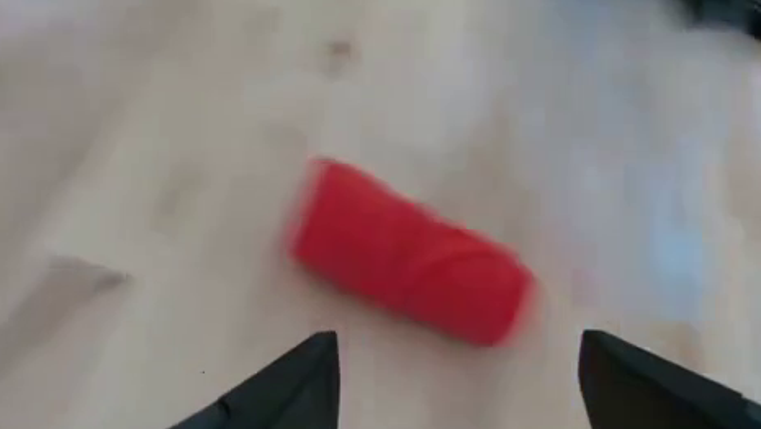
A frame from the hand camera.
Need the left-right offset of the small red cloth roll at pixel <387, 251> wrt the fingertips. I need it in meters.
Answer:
0.021m to the left.
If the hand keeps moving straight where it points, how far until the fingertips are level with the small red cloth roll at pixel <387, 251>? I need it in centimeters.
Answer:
11.8cm.
